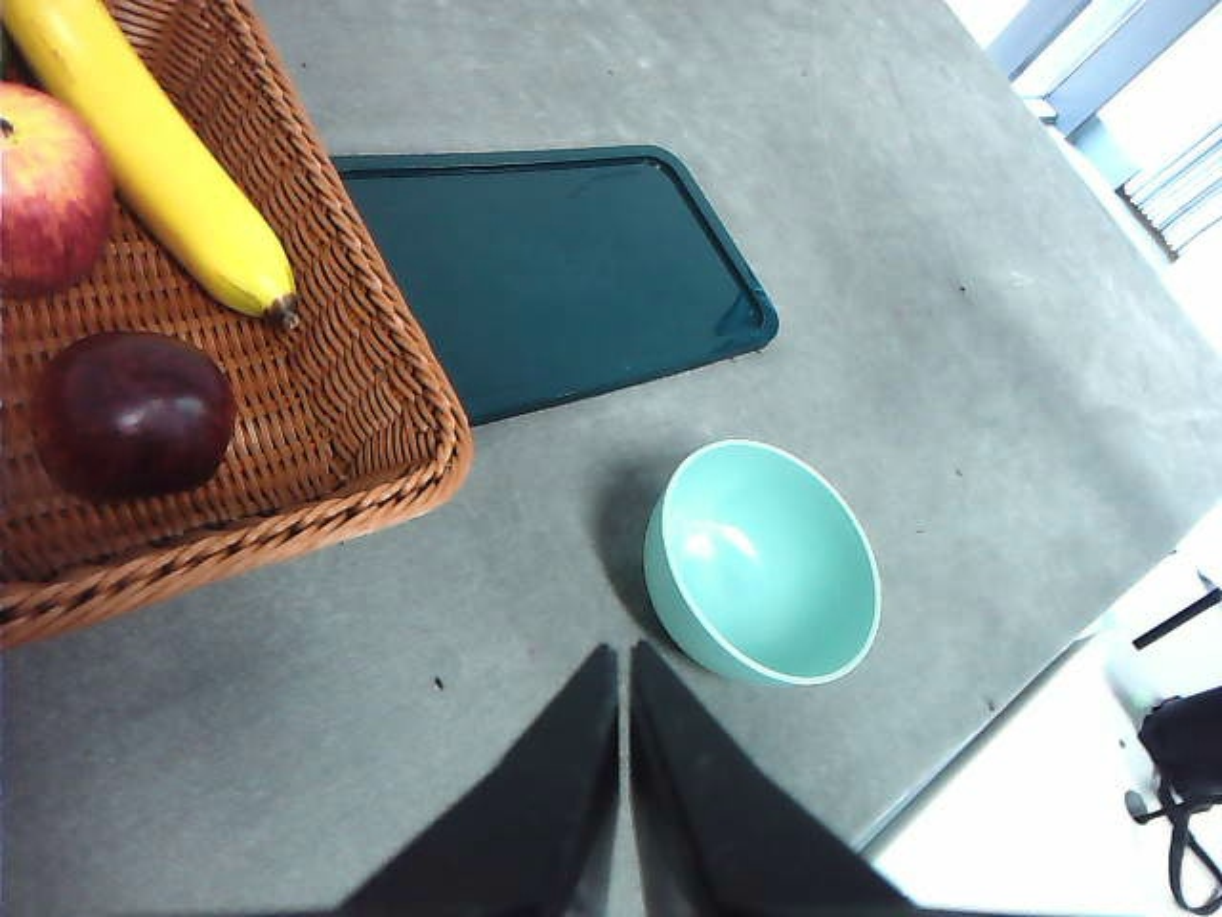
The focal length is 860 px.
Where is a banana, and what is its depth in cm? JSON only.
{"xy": [157, 153], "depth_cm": 35.1}
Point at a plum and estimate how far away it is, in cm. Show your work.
Position in the image: (132, 411)
Edges: (135, 333), (135, 499)
Apparent size = 499 − 333 = 166 px
Real size ≈ 5.6 cm
Depth = focal length × real size / apparent size = 860 × 5.6 / 166 = 29.0 cm
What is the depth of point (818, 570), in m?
0.446
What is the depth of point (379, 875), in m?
0.071
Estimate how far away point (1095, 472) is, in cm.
67.3
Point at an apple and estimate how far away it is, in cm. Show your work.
Position in the image: (48, 188)
Edges: (58, 100), (58, 289)
Apparent size = 289 − 100 = 189 px
Real size ≈ 6.7 cm
Depth = focal length × real size / apparent size = 860 × 6.7 / 189 = 30.5 cm
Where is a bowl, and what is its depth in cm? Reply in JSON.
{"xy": [764, 562], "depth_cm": 45.9}
